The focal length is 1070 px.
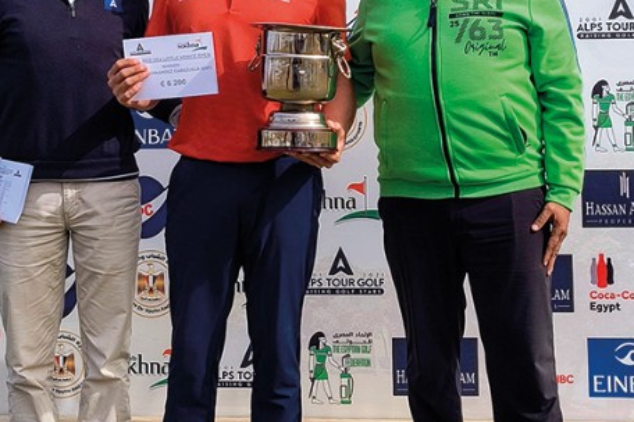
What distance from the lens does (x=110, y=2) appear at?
11.6 feet

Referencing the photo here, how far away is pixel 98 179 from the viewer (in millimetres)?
3509

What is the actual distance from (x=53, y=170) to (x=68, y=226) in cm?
20

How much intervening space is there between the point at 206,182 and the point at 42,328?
749 millimetres

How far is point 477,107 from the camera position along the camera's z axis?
3.30 metres

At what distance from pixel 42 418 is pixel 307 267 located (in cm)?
101

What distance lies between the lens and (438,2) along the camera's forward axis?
337 cm

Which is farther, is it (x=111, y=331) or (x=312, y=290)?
(x=312, y=290)

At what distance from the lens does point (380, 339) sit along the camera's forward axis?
14.6ft

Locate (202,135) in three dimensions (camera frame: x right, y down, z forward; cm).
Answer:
(-37, -25, 346)

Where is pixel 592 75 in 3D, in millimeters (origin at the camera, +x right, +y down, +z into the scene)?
(1097, -539, 4239)

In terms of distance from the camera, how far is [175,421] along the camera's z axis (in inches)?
140

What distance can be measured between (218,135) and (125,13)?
0.55 m

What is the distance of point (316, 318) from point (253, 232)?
107cm

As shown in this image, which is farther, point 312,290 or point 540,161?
point 312,290

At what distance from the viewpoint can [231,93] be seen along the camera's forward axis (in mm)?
3427

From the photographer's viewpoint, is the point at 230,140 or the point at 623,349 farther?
the point at 623,349

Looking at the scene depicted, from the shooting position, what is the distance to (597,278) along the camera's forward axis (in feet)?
14.2

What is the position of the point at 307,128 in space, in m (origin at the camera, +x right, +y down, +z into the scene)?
(-0.03, -0.25, 3.22)

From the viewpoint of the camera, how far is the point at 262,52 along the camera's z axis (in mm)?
3258

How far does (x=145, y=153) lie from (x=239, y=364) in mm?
966
